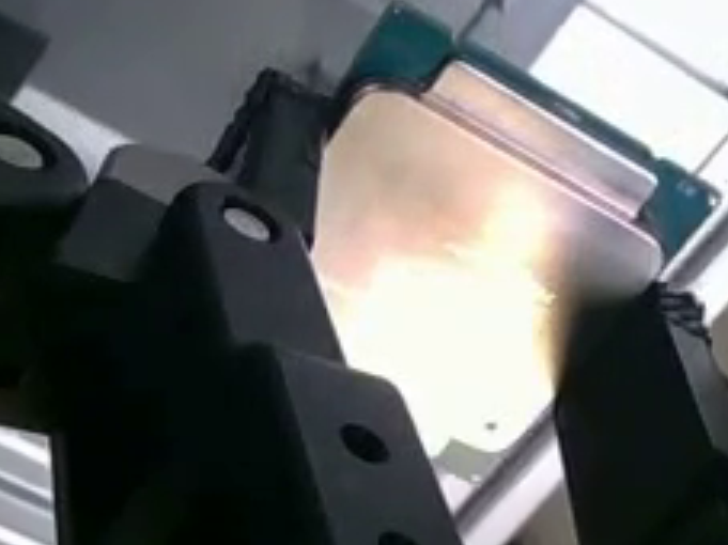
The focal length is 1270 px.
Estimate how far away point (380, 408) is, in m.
0.090
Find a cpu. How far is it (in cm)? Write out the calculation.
Location: (482, 267)
Opposite edges: (332, 139), (563, 332)
Span in pixels = √((563 - 332)² + (332 - 139)²) = 301 px
True span ≈ 3.5 cm
Depth = focal length × true span / span in pixels = 1270 × 3.5 / 301 = 14.8 cm
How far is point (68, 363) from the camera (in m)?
0.100
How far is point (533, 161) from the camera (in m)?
0.139
